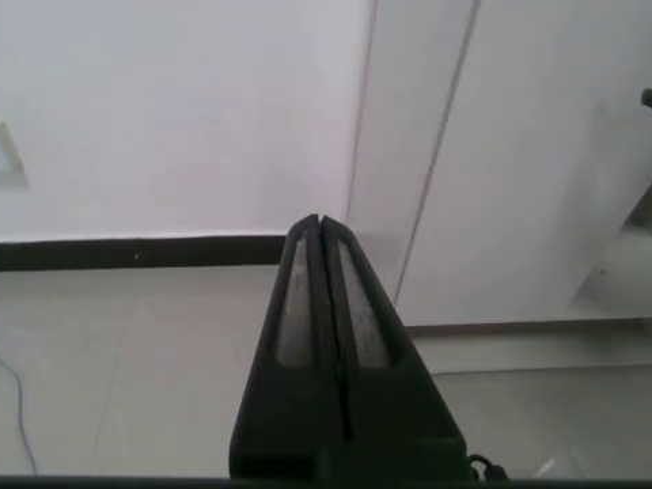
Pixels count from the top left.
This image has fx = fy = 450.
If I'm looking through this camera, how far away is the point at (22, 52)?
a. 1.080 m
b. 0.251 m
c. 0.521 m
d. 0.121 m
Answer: c. 0.521 m
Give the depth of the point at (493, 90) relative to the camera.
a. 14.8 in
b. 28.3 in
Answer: a. 14.8 in
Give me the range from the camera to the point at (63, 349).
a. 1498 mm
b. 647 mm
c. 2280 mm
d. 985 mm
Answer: b. 647 mm
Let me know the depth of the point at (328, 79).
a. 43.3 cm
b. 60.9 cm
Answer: b. 60.9 cm
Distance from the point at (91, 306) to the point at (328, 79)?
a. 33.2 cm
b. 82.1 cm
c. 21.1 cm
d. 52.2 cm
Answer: d. 52.2 cm
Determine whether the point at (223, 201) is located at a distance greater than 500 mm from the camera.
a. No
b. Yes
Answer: b. Yes
